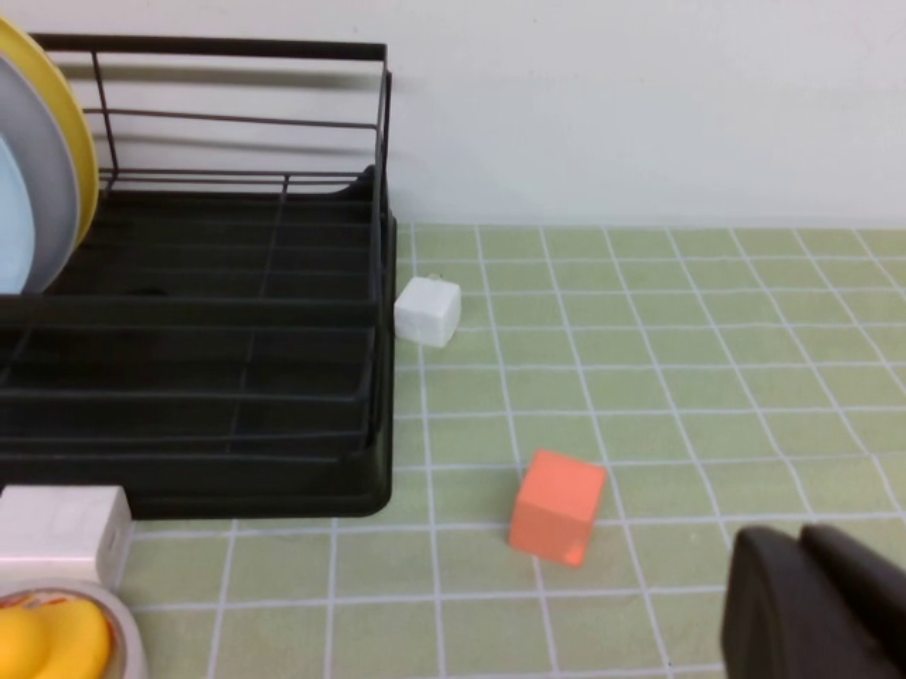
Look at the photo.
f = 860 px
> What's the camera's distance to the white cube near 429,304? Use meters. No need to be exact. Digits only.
0.55
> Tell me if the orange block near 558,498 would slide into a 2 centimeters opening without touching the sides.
no
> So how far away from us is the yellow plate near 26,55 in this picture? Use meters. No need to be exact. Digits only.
0.47
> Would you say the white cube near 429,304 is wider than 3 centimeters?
yes
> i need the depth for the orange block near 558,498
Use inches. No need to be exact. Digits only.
16
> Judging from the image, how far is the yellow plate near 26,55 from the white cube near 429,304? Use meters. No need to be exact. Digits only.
0.26
